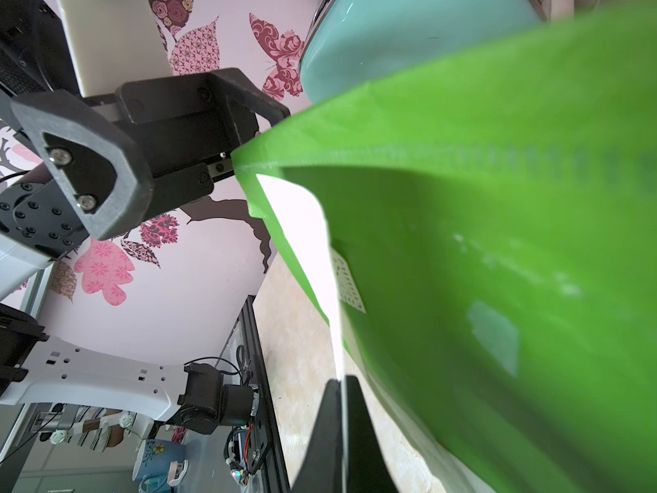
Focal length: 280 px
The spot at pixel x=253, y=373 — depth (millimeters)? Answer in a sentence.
The spot at pixel x=253, y=373 lies at roughly 599 millimeters from the camera.

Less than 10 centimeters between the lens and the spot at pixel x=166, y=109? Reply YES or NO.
NO.

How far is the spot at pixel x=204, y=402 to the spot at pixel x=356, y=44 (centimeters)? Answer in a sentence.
The distance from the spot at pixel x=204, y=402 to the spot at pixel x=356, y=44 is 53 centimeters.

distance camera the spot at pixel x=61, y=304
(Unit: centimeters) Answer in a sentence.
The depth of the spot at pixel x=61, y=304 is 66 centimeters.

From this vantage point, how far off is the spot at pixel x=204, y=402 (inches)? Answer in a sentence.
From the lens, the spot at pixel x=204, y=402 is about 19 inches away.

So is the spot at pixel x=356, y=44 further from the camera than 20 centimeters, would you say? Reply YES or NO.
YES.

